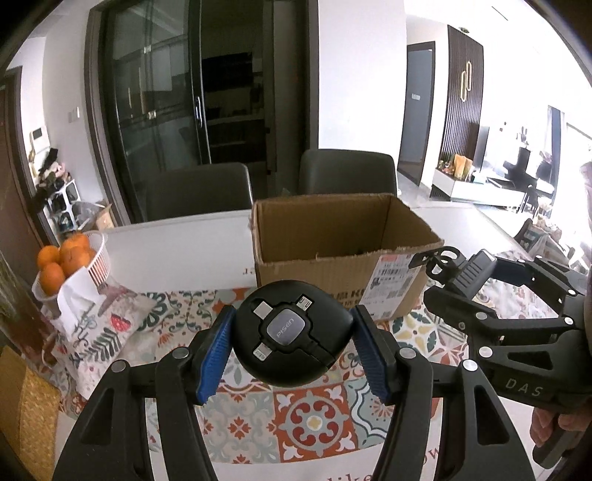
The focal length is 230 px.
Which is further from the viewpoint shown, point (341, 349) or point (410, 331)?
point (410, 331)

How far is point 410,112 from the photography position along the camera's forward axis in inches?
113.30

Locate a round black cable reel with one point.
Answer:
(292, 335)

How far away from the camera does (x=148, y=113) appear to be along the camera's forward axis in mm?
1104

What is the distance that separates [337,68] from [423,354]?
146.5 cm

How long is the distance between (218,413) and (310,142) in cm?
142.5

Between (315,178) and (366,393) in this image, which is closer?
(366,393)

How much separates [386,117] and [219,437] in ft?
5.596

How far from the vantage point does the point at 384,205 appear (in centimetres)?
37.2

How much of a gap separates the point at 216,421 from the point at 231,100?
338.6 centimetres

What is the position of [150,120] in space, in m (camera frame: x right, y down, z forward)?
(-0.977, -0.902, 1.138)

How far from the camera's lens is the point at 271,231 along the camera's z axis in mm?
372

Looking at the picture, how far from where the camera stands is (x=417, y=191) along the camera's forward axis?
105.36 inches

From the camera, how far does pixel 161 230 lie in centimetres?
57.1

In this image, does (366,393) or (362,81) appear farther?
(362,81)

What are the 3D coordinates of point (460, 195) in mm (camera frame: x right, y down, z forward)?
(1990, -672, 2111)

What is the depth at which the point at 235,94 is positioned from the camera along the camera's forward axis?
2.527 meters

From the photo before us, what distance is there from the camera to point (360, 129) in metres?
1.297
